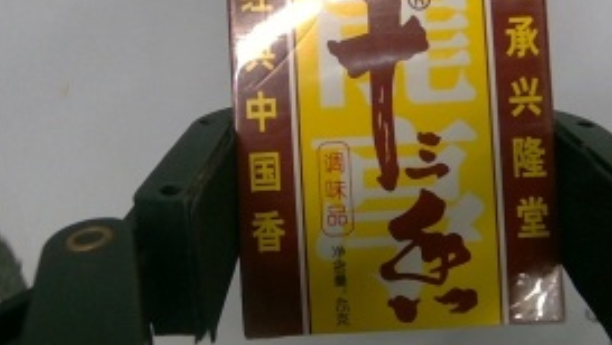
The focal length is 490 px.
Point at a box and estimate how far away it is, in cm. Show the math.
Position in the image: (393, 106)
Edges: (234, 92), (547, 76)
Size in the image = sqrt((547 - 234)**2 + (92 - 76)**2) = 313 px
Physical size ~ 5.2 cm
Distance from the camera = focal length * physical size / size in the image = 490 * 5.2 / 313 = 8.1 cm
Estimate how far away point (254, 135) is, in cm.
8.1
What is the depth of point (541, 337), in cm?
12.8
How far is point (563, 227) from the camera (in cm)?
7.9
